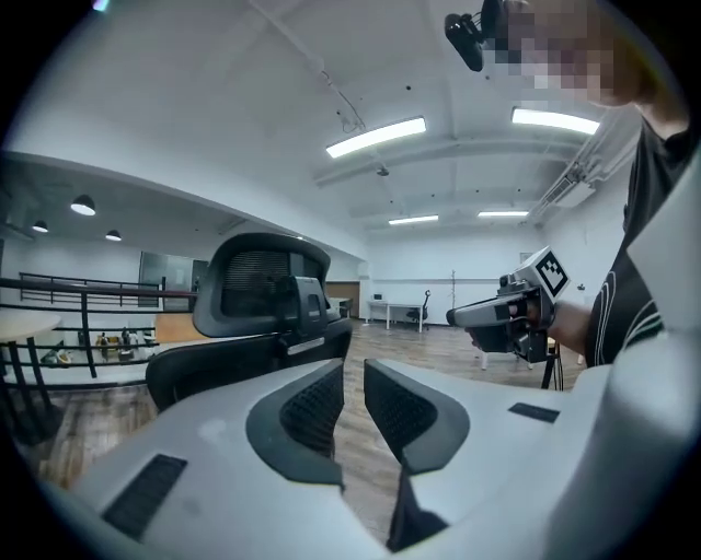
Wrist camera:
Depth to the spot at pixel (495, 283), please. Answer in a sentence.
Along the camera's viewing axis, the spot at pixel (495, 283) is 444.6 centimeters out.
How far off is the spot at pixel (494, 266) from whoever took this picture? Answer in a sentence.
The spot at pixel (494, 266) appears at a camera distance of 449.0 centimeters.
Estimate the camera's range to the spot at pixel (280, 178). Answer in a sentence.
The camera is separated from the spot at pixel (280, 178) by 301.4 centimeters.
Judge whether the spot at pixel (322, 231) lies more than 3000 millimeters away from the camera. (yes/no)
yes
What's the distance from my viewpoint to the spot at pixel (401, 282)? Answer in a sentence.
Along the camera's viewing axis, the spot at pixel (401, 282) is 592.7 centimeters out.
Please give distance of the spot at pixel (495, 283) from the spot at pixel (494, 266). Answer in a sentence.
The distance separating the spot at pixel (495, 283) and the spot at pixel (494, 266) is roughly 58.4 centimeters.
